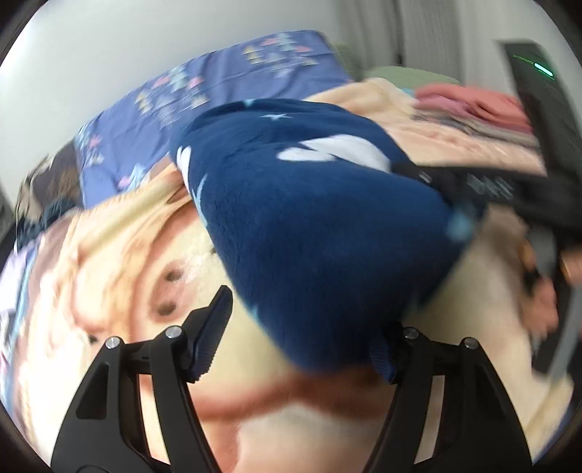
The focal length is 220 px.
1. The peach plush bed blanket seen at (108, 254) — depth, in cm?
25.7
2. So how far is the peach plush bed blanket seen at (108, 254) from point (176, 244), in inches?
5.7
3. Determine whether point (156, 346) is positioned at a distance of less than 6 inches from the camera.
Yes
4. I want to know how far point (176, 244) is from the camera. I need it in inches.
9.6
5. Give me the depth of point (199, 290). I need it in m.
0.185
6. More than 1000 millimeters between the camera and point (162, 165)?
No
